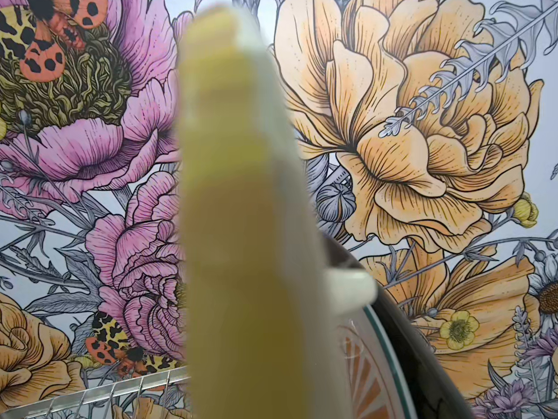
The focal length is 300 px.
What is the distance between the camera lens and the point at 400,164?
1.205 ft

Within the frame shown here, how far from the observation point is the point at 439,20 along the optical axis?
32.5cm

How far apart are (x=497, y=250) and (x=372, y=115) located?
0.808ft

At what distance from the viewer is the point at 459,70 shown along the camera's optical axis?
1.098 feet

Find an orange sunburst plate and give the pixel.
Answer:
[375, 388]

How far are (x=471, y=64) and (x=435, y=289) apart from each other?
0.273 metres

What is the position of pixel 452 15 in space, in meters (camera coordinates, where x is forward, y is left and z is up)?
(0.322, -0.190, 0.197)

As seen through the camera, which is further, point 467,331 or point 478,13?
point 467,331

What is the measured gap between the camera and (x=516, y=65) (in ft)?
1.073

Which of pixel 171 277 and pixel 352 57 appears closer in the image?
pixel 352 57

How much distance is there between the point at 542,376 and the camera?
44.0cm

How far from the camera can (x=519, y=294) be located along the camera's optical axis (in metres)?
0.400

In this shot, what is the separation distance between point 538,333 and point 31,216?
73.6 centimetres

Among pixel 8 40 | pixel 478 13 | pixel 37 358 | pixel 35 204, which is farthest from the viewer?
pixel 37 358

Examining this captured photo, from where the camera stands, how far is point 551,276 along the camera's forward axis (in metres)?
0.389

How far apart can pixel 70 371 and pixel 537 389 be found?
2.497ft

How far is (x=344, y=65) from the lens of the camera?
0.345 m

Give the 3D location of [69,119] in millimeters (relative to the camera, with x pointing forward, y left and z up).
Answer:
(387, 243, 98)
